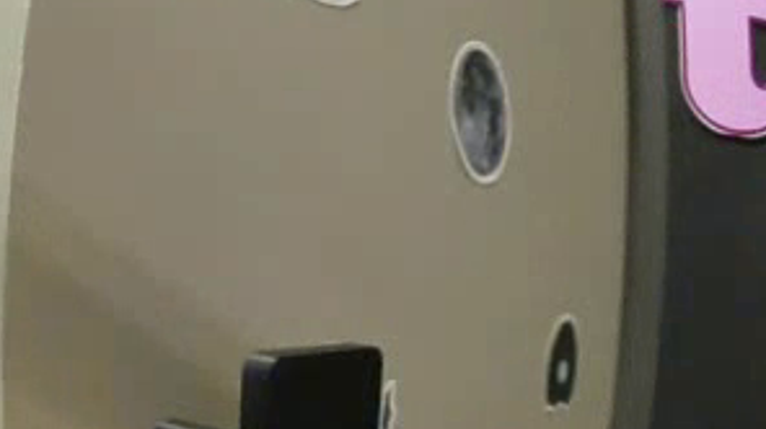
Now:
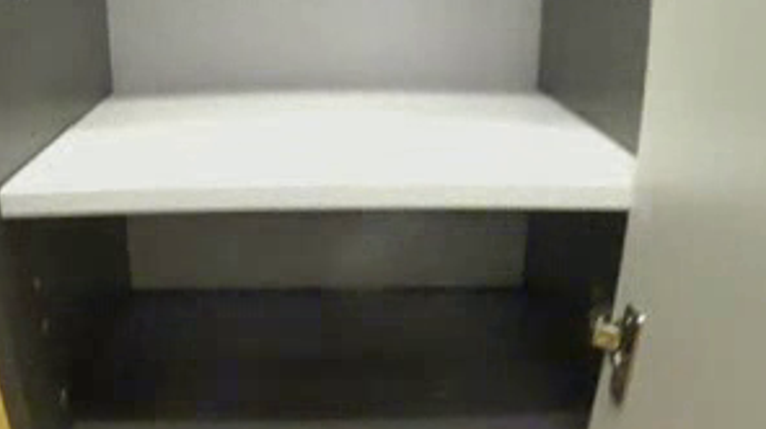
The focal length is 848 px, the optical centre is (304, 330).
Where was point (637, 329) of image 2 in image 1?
out of view
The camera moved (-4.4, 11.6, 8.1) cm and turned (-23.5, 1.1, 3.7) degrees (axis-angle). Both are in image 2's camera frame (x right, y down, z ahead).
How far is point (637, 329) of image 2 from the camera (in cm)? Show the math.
Same point in image 1: out of view, so can't triangulate
Depth ~ 40.8 cm
